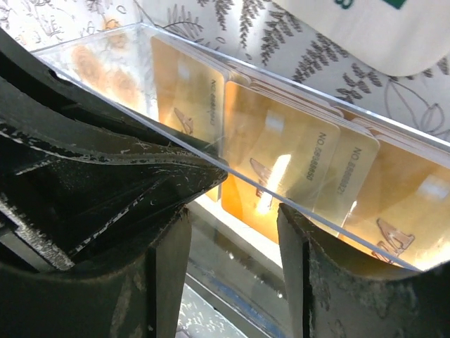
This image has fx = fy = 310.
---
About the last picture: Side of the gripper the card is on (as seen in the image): right
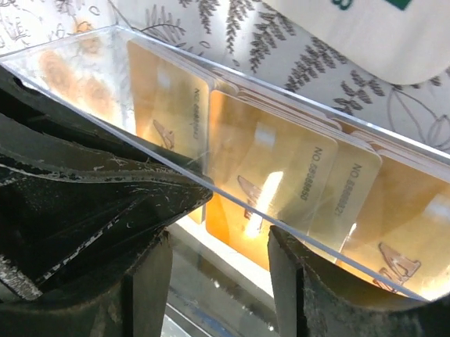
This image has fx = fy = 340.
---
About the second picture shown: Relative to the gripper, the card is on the right.
